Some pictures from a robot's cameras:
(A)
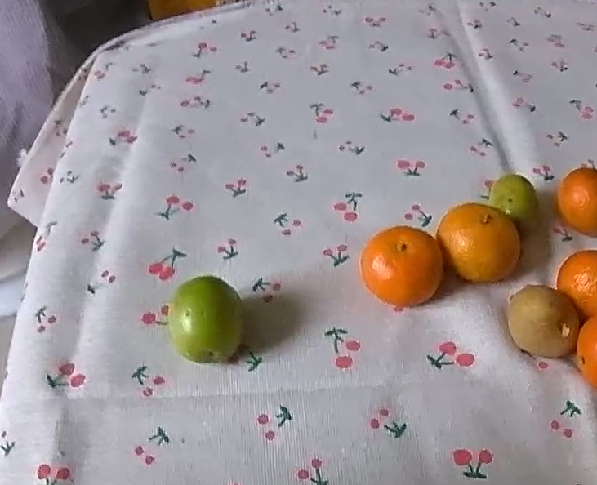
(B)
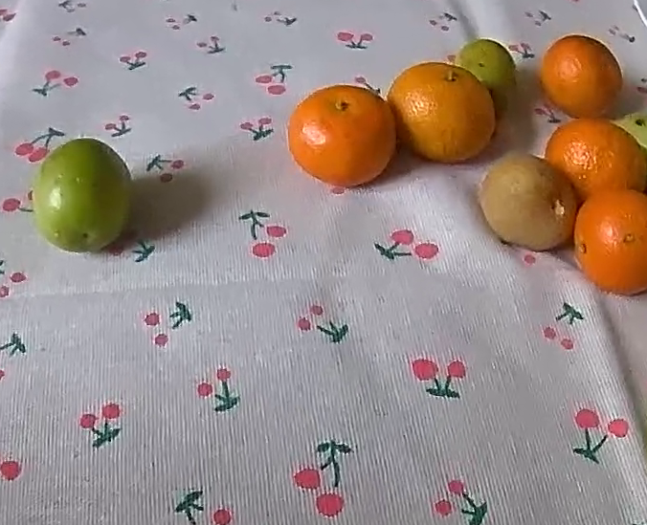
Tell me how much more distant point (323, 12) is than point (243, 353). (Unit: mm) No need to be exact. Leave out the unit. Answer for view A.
179
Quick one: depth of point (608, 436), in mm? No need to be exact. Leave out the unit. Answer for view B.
171
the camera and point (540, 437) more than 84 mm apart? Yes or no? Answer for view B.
Yes.
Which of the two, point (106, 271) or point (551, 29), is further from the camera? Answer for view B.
point (551, 29)
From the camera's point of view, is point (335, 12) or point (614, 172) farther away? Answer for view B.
point (335, 12)
